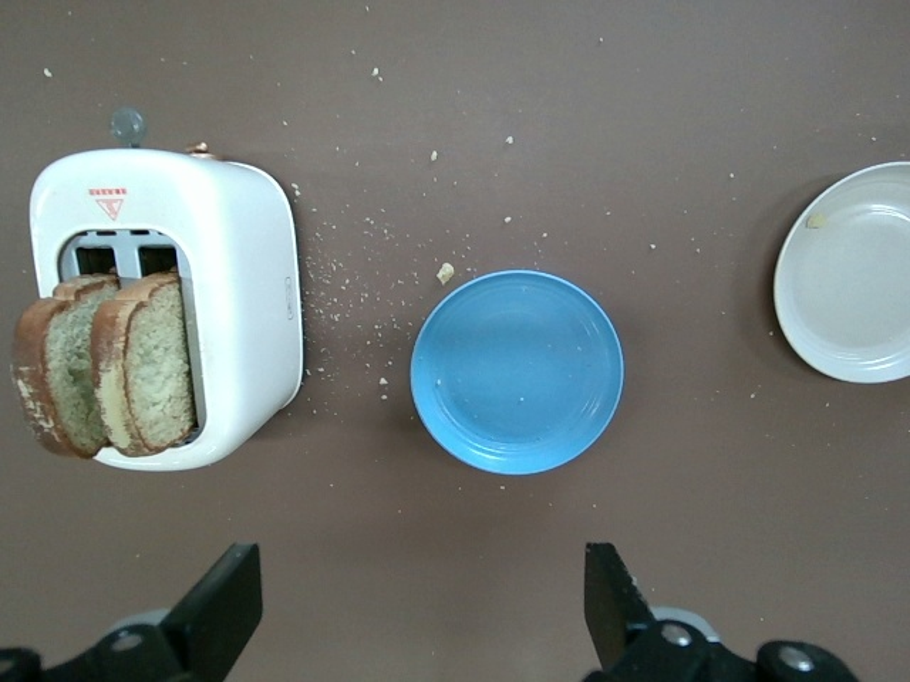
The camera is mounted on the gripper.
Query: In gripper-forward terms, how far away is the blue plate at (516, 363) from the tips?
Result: 14.5 inches.
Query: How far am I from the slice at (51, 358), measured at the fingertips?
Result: 10.6 inches.
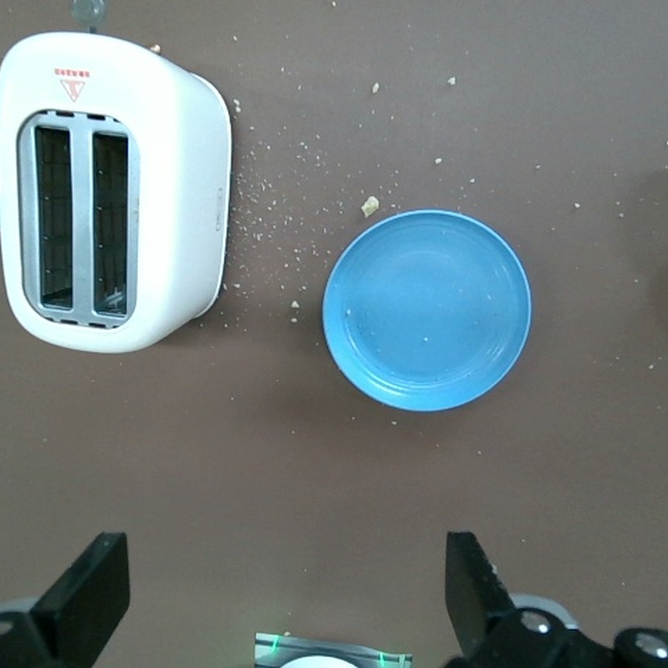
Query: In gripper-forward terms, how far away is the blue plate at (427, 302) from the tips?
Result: 14.9 inches.
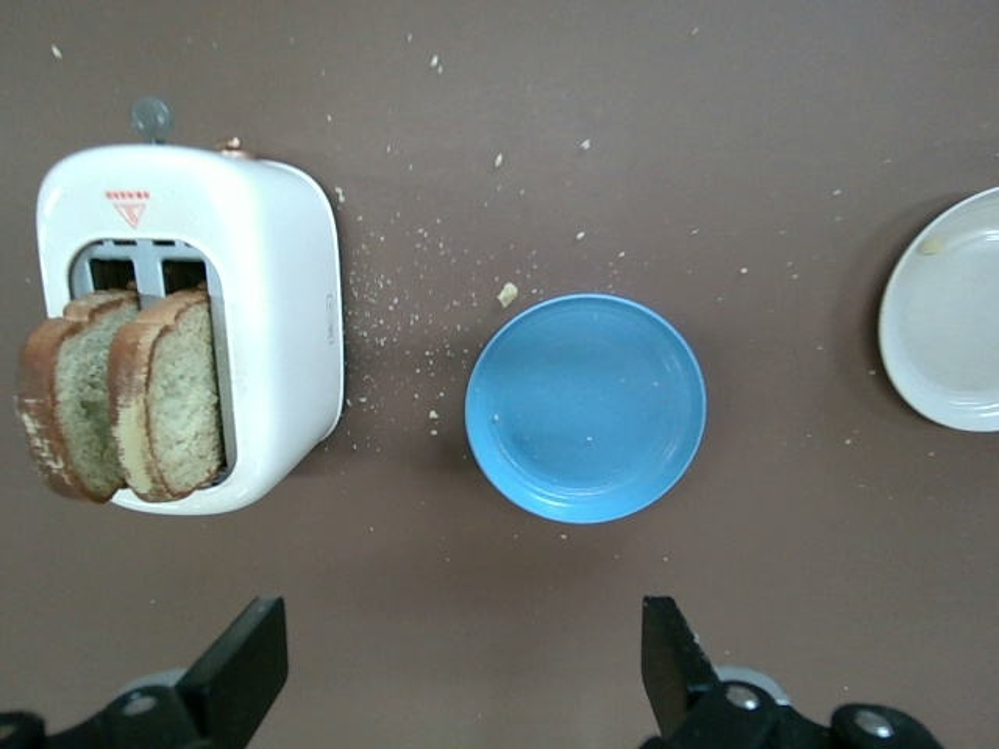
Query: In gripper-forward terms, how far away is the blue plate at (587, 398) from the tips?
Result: 14.0 inches.
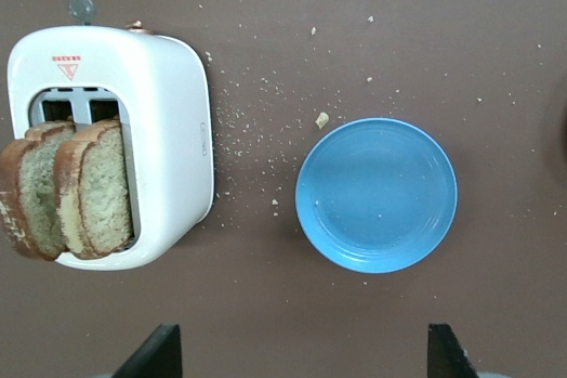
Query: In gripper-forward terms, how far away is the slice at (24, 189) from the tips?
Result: 5.9 inches.
